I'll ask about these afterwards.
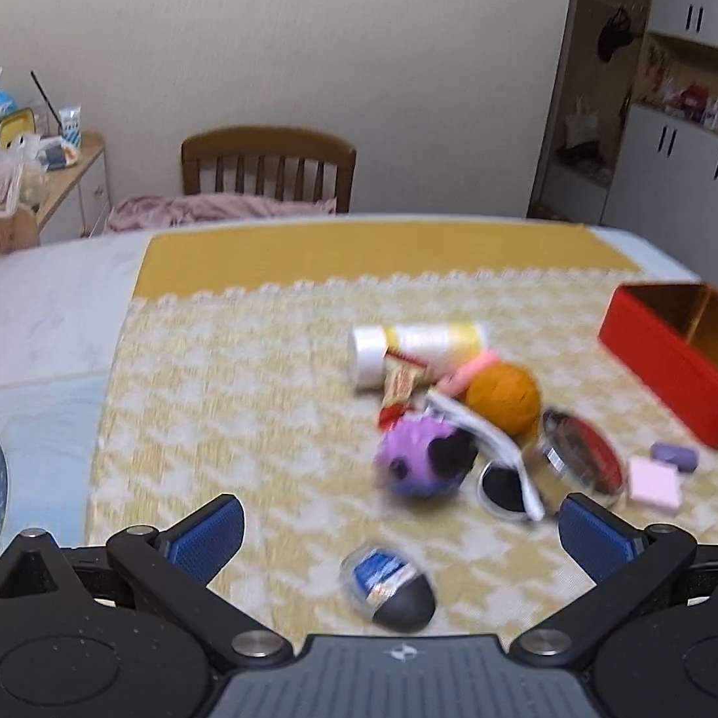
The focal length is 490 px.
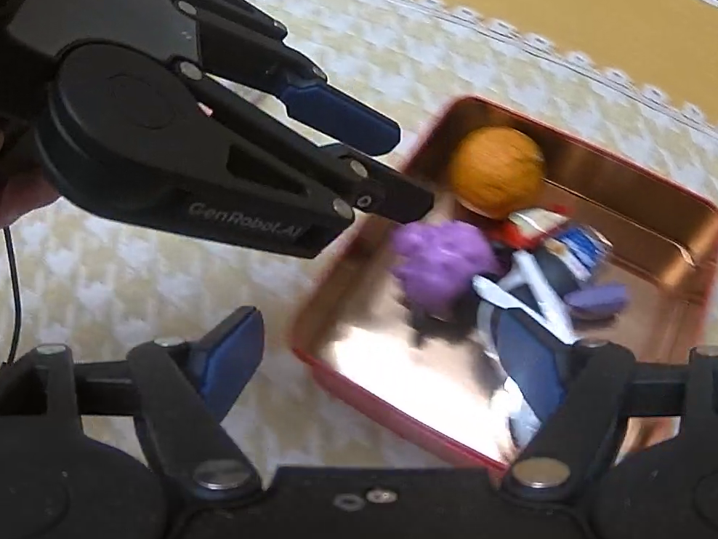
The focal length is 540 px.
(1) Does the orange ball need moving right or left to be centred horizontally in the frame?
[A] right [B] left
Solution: B
